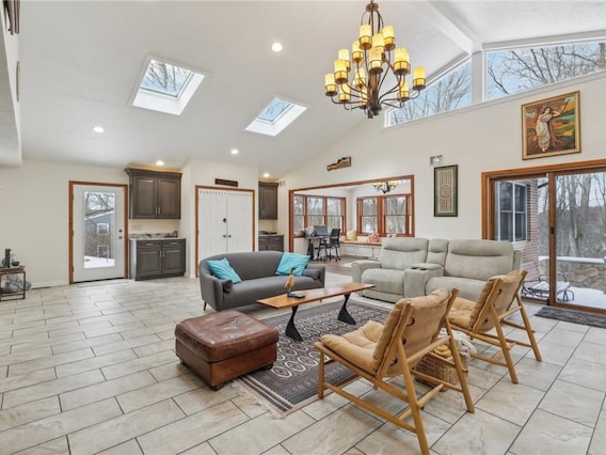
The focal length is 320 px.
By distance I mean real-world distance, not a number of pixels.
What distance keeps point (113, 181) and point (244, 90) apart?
12.7 feet

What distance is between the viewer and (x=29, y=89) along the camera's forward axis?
446cm

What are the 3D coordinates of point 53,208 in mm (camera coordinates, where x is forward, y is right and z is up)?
(6479, -4900, 370)

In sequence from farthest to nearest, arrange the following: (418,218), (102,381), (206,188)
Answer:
(206,188) → (418,218) → (102,381)

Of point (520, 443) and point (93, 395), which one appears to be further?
point (93, 395)

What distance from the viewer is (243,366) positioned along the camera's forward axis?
255cm

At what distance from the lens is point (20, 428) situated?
202 cm

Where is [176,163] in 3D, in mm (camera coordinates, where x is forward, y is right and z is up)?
(7381, -2879, 1455)

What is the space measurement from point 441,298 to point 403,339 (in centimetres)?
36

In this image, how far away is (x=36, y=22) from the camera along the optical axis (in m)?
3.56

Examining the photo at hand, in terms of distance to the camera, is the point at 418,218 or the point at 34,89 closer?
the point at 34,89

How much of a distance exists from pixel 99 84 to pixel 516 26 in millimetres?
5803

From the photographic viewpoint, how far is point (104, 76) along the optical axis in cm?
444

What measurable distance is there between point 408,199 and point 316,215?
3172 millimetres

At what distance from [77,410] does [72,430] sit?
0.79 ft

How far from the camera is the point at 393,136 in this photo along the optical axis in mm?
6315

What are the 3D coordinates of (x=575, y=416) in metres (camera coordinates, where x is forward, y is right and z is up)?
(1.98, 1.78, -1.23)

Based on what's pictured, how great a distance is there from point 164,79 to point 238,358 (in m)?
4.71

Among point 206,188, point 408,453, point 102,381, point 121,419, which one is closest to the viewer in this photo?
point 408,453

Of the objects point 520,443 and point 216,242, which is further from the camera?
point 216,242

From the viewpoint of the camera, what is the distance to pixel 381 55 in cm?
300

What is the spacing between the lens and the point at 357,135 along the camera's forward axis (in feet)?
23.0

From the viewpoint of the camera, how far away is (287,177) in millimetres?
9008
